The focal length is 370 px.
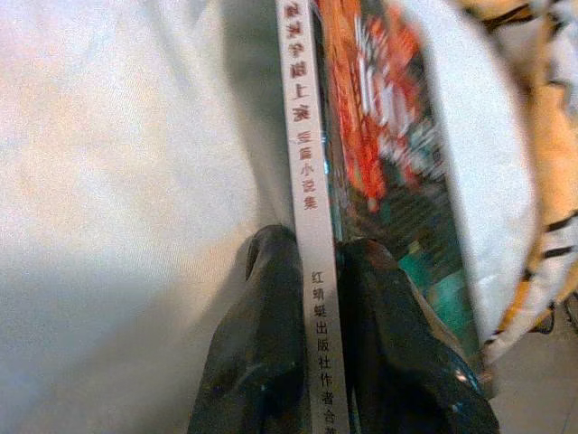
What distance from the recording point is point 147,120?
0.09m

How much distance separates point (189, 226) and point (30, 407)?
1.86 inches

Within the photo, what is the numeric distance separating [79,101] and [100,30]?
2.1 cm

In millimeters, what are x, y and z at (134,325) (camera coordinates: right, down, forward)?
(-35, 24, 81)

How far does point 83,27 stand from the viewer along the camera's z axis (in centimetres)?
8.9

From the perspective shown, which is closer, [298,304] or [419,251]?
[298,304]

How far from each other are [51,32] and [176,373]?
0.272ft

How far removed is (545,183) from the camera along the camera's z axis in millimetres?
269

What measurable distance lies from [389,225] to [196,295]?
2.99 inches

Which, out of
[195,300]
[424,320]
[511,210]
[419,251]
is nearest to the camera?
[424,320]

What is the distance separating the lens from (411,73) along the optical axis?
18.1 centimetres

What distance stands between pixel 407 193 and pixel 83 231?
0.12 m

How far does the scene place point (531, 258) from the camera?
0.855 feet

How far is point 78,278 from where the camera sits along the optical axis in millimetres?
77

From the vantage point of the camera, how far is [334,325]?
0.08 metres

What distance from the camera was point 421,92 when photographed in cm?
18.8

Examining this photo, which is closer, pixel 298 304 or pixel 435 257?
pixel 298 304

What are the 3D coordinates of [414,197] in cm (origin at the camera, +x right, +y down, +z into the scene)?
(5.3, -0.9, 15.7)

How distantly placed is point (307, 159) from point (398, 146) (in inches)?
3.17

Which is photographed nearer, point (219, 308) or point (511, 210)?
point (219, 308)

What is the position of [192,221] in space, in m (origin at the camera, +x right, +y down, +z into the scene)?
(-0.025, 0.001, 0.095)

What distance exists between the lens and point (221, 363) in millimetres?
63

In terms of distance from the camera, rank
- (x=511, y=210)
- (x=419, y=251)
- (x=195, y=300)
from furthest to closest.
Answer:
(x=511, y=210)
(x=419, y=251)
(x=195, y=300)
